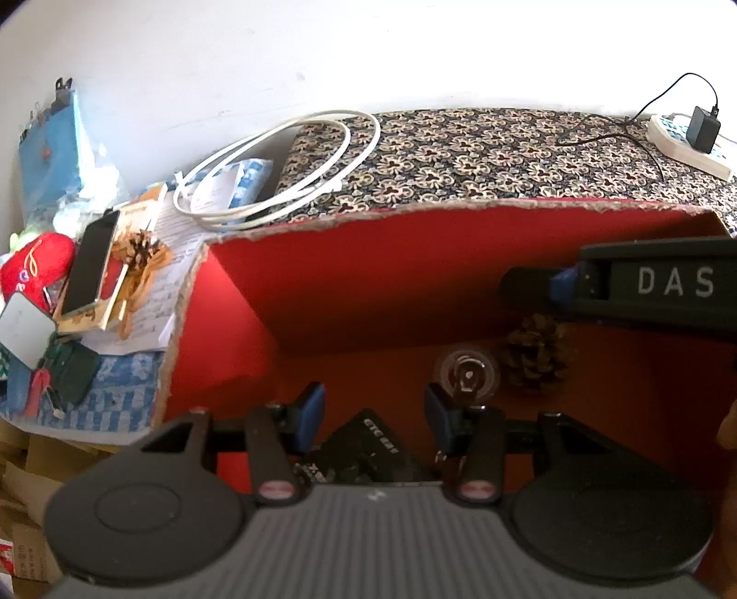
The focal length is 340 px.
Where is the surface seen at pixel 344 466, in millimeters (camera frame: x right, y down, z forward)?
(-20, 93, 184)

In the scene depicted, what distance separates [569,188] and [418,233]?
278mm

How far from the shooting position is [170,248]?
360mm

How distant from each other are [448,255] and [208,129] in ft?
1.681

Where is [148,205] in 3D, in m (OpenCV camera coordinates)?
(-0.326, -0.141, 0.386)

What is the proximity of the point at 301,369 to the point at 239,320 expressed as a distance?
81mm

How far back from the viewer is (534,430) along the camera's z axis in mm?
87

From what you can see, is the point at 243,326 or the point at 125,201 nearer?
the point at 243,326

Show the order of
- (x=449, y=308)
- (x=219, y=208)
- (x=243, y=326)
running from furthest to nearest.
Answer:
(x=219, y=208) > (x=449, y=308) > (x=243, y=326)

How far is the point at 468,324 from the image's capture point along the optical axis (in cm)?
22.0

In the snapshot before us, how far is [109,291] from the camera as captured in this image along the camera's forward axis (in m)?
0.313

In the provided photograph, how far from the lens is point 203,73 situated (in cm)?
38.2

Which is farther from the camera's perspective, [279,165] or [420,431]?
[279,165]

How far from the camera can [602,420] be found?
7.64 inches

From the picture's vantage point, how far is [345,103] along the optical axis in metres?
0.454

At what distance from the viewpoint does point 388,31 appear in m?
0.358

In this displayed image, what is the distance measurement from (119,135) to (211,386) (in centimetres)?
59.8

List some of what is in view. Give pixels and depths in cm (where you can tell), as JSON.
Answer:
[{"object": "flower-patterned cloth", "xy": [461, 152], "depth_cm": 37.5}, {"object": "pine cone", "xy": [535, 357], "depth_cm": 19.5}, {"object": "phone", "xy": [92, 263], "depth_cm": 32.9}, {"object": "coiled white cable", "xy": [277, 180]}, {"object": "black packet", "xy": [369, 449], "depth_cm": 18.8}, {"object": "clear suction-cup hook", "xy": [468, 373]}]
